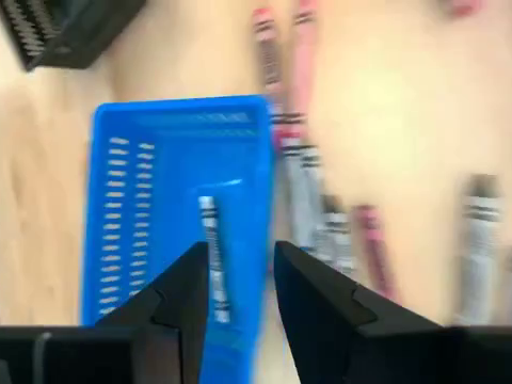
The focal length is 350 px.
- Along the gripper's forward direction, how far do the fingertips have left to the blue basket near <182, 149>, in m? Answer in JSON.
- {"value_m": 0.146}
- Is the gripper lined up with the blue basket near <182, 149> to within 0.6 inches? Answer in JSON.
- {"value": false}
